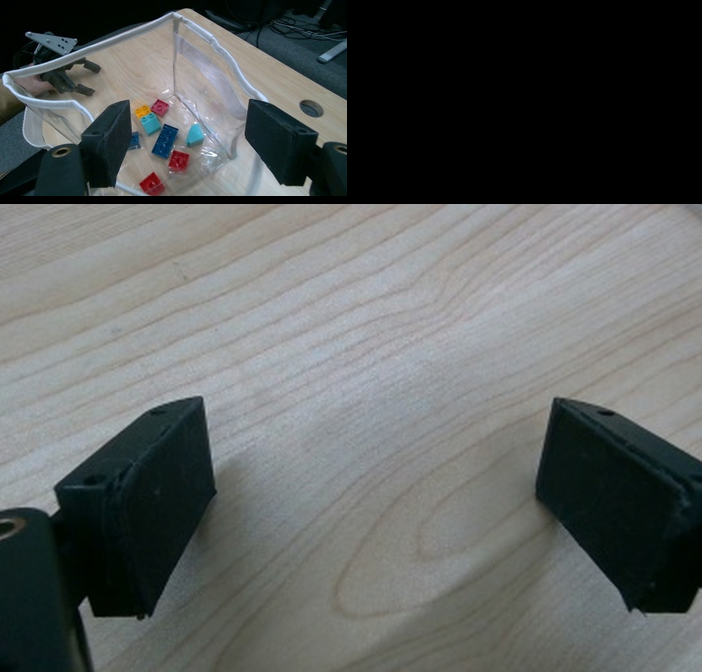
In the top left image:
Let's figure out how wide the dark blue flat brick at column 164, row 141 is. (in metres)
0.031 m
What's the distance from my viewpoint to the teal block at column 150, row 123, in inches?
14.2 in
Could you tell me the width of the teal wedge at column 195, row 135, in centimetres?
2.9 cm
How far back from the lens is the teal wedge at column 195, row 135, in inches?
13.1 in
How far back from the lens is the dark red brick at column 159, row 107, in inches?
15.9 in
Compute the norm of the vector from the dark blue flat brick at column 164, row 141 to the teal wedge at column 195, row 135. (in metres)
0.061 m
